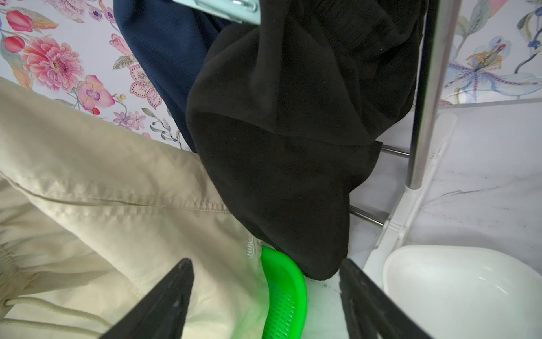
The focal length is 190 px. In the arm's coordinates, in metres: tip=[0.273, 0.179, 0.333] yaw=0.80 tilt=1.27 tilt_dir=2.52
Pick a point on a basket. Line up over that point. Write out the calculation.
Basket: pixel (294, 317)
Spot straight below the gripper: (351, 334)
Offset right in the picture ≈ -0.061 m
Offset up in the picture ≈ 0.013 m
Picture right, in the arm's axes = (cos(yaw), sin(yaw)) = (cos(0.80), sin(0.80)) = (0.697, 0.717)
Picture up, in the arm's axes = (-sin(yaw), cos(yaw)) = (-0.717, 0.697)
Move = offset right × picture right + offset up × picture up = -0.061 × (0.697, 0.717) + 0.013 × (-0.717, 0.697) = (-0.052, -0.035) m
Goal = tip + move = (0.273, 0.179) + (-0.052, -0.035) = (0.221, 0.144) m
Distance to move = √((-0.052)² + (-0.035)²) = 0.063 m
Lined up before the move (within 0.02 m)? 0.063 ≥ 0.02, so no
